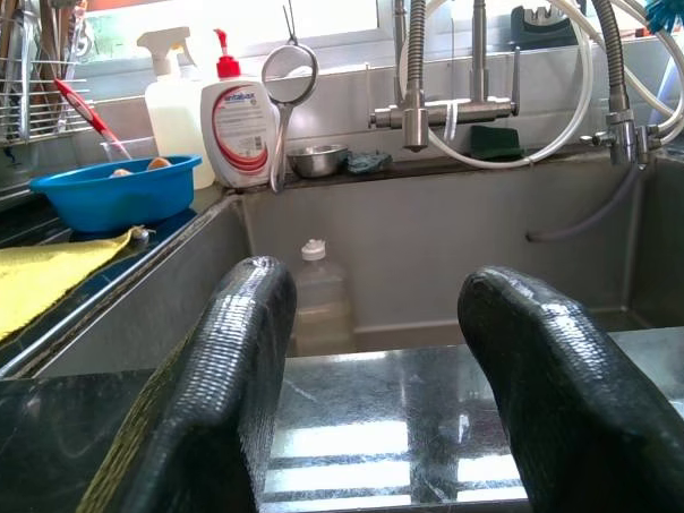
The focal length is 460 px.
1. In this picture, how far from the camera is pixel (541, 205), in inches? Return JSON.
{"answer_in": 22.4}
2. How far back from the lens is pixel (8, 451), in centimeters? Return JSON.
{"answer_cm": 16.0}
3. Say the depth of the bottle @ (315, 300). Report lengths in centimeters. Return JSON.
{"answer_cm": 55.6}
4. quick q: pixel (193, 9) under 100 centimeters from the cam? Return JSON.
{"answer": true}
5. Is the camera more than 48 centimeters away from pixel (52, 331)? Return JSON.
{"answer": false}
